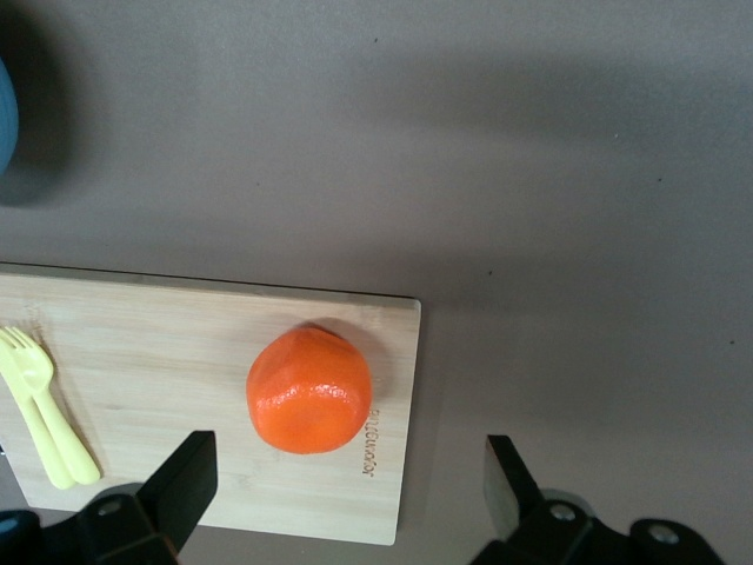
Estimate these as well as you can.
Check whether the orange at (310, 381) measures more than 3 cm from side to side. Return a boolean. -> True
Along the viewing direction, how far away is the wooden cutting board at (153, 353)? -> Maybe 31.4 cm.
From the camera, how far is the orange at (310, 381)? -> About 25.0 cm.
